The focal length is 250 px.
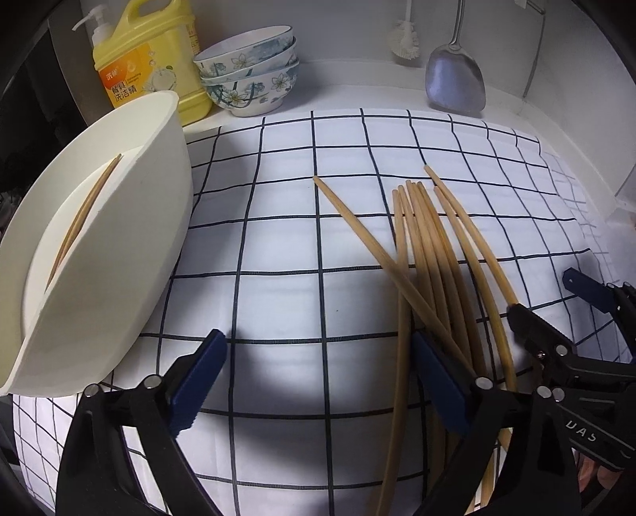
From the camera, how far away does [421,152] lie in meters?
0.19

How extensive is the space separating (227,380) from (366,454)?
0.08 meters

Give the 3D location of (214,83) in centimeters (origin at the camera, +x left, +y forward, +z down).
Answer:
(10.9, 18.6, -19.1)

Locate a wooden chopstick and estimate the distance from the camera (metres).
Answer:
(357,234), 0.148 metres

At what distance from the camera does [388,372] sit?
10.8 centimetres

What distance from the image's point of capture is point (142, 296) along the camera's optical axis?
104mm

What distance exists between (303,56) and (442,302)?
1.152 feet

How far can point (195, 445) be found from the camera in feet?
0.29

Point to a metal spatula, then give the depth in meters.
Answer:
(455,83), 0.201 meters

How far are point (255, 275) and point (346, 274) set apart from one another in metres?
0.05

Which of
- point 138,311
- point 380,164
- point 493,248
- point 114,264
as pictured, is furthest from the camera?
point 380,164

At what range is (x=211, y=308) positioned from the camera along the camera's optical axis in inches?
5.00

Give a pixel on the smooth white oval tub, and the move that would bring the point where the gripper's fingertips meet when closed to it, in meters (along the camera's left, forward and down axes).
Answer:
(151, 222), offset (0.082, -0.032, -0.056)

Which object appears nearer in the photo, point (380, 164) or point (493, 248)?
point (493, 248)

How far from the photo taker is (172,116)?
98mm

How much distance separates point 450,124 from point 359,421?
0.864ft

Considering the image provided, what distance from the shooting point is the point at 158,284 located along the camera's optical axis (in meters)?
0.12

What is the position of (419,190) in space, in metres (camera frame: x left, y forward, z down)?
(-0.075, 0.163, -0.056)

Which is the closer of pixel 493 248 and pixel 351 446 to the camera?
pixel 351 446

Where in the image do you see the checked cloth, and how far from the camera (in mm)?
(278, 278), 136 mm

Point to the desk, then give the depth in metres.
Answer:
(344, 98), 0.260 metres

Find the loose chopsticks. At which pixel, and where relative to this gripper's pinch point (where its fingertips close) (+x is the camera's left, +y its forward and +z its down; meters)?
(429, 254), offset (-0.068, 0.006, -0.042)

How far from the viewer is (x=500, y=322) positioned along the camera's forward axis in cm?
11.3
